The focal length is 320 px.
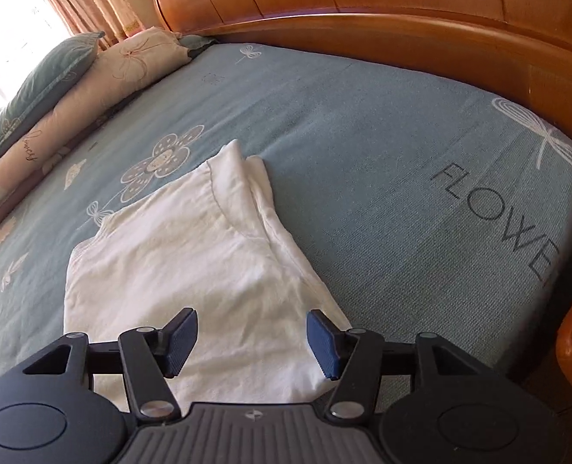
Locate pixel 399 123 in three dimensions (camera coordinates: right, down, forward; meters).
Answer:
(0.101, -0.094, 0.259)

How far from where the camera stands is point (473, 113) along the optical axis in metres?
0.232

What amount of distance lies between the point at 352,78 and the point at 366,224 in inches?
9.17

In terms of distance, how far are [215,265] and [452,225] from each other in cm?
15.3

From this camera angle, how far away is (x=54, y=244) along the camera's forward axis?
0.428 m

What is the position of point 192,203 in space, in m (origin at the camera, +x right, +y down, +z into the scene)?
(-0.077, -0.024, 0.260)

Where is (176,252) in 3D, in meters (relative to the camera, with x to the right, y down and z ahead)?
(-0.082, 0.016, 0.231)

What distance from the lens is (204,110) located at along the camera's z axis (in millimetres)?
479

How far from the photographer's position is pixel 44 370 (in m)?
0.061

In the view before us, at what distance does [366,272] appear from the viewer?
186mm

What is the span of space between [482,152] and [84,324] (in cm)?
34.8

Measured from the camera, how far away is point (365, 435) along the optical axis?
0.168ft

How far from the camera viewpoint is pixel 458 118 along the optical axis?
0.770 feet

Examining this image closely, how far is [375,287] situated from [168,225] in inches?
6.83

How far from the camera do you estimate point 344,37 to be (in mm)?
377

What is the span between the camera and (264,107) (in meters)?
0.387

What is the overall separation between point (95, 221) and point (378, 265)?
0.392 m

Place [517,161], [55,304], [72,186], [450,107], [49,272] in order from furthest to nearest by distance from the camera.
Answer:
1. [72,186]
2. [49,272]
3. [55,304]
4. [450,107]
5. [517,161]

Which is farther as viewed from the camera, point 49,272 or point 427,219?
point 49,272

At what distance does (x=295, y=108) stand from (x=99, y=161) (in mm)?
459

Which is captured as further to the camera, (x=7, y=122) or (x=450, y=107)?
(x=7, y=122)

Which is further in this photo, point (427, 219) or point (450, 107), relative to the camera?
point (450, 107)

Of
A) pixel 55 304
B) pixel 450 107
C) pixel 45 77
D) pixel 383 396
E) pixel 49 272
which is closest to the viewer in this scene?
pixel 383 396
